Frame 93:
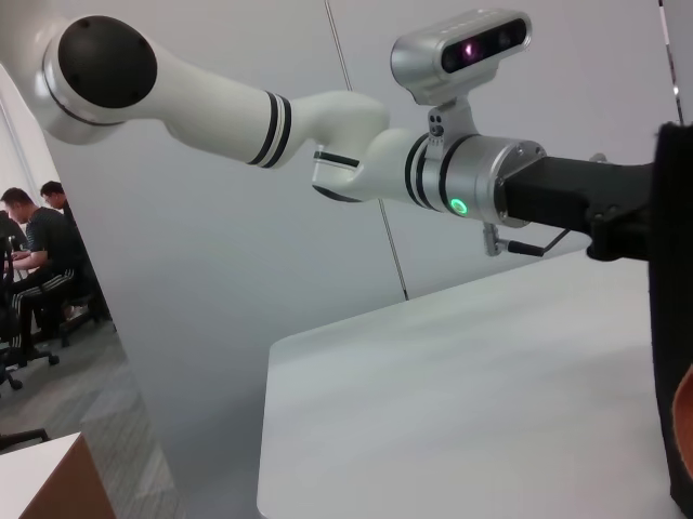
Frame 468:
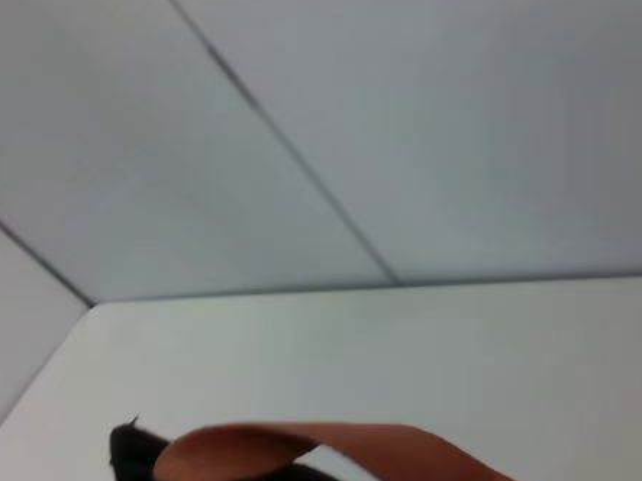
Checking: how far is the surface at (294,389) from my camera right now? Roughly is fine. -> 60 cm
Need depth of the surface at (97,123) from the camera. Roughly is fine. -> 62 cm
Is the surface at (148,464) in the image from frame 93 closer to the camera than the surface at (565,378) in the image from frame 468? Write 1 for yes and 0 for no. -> 0
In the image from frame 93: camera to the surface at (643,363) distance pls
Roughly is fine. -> 52 cm
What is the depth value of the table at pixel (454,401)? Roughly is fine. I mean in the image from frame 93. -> 54 cm
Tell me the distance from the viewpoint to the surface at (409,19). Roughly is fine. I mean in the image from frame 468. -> 42 cm
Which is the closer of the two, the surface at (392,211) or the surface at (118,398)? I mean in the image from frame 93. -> The surface at (392,211)
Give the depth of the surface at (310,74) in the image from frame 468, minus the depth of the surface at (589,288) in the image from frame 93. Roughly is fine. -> -24 cm
